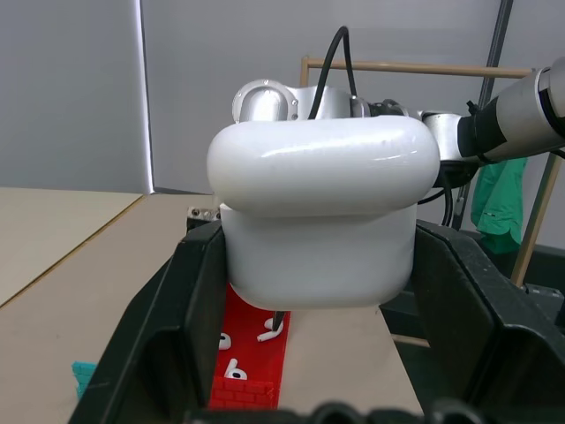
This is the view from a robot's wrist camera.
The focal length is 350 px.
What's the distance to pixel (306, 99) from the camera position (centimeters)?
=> Approx. 26.6 centimeters.
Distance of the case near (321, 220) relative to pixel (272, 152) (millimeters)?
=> Approx. 21 millimeters.
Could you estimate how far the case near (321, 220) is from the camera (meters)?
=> Approx. 0.083 meters.
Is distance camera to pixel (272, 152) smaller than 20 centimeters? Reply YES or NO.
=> YES.
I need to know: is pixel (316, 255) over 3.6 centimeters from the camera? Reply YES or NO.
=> YES.
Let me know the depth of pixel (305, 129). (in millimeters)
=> Approx. 76 millimeters.
